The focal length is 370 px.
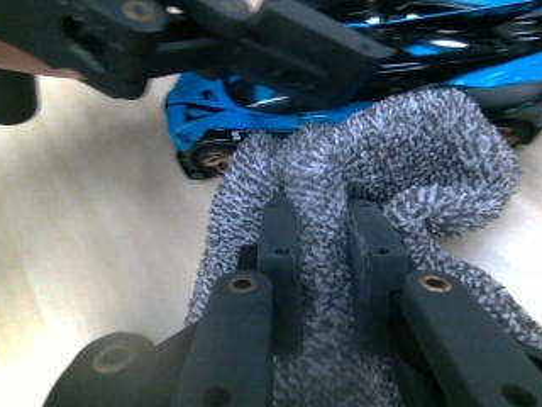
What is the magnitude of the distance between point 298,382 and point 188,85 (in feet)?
0.399

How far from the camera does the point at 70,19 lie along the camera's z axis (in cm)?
6.7

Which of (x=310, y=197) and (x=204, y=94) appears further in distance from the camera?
(x=204, y=94)

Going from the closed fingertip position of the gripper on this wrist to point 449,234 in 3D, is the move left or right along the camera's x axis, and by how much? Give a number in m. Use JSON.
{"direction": "right", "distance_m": 0.030}

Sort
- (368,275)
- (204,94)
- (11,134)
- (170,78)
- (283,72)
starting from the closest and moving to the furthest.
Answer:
1. (368,275)
2. (283,72)
3. (204,94)
4. (170,78)
5. (11,134)

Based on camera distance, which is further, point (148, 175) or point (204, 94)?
point (148, 175)

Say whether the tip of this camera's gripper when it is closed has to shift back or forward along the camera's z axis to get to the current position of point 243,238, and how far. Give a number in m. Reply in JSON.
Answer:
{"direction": "back", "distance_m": 0.019}

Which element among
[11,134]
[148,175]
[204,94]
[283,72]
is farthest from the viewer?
[11,134]

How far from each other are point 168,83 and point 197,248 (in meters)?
0.092

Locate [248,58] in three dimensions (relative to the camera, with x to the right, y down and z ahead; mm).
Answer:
(-6, -36, 91)

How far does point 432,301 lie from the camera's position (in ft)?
0.197

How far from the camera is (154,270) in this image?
5.64 inches

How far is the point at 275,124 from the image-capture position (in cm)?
12.5

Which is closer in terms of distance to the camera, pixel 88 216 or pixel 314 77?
pixel 314 77

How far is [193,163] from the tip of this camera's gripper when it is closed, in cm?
5.5

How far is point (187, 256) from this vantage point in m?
0.142

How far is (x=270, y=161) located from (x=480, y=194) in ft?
0.167

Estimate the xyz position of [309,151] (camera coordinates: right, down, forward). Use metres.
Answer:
(0.009, -0.013, 0.090)

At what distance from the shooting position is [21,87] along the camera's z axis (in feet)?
0.454

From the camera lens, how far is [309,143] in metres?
0.092

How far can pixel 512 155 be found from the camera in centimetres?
8.1

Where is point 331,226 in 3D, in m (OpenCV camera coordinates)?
(0.013, 0.005, 0.081)

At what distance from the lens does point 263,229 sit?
78 mm

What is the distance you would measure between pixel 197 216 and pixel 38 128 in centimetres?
12.1

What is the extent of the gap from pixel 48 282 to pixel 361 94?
145mm

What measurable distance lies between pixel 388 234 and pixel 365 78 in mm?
46

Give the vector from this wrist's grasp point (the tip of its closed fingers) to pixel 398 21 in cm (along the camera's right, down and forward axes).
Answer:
(2.7, -6.4, 0.2)
